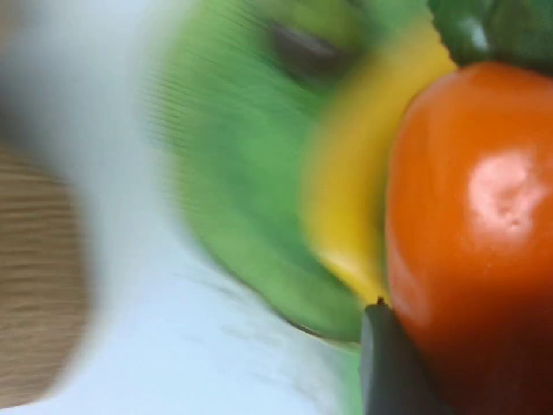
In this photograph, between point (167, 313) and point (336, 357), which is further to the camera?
point (167, 313)

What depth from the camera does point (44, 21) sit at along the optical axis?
448 millimetres

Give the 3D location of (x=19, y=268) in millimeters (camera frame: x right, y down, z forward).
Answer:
(-134, 32, 268)

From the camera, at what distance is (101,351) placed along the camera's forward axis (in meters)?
0.350

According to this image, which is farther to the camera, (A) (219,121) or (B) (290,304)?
(A) (219,121)

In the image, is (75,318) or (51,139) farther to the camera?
(51,139)

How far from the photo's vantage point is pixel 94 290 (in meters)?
0.345

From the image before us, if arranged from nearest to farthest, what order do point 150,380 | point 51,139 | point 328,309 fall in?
point 328,309 < point 150,380 < point 51,139

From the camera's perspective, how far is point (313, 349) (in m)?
0.312

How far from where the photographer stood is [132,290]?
0.357 metres

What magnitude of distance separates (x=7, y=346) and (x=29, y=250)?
5.2 cm

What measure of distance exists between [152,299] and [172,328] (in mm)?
25

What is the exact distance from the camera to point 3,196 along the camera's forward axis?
0.881 feet

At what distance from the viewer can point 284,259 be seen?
1.024ft

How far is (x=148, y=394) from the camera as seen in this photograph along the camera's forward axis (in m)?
0.333

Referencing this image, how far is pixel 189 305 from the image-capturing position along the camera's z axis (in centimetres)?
34.2

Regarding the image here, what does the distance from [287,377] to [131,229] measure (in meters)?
0.152

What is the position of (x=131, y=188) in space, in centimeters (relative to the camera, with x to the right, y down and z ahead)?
(-10.6, -1.4, 37.9)

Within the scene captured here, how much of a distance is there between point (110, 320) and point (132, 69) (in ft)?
0.630

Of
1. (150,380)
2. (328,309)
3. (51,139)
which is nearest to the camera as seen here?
(328,309)

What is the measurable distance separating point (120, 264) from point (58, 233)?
0.066 m

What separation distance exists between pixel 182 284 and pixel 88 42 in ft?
0.724

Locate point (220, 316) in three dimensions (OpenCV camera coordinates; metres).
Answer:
(-0.036, 0.070, 0.334)
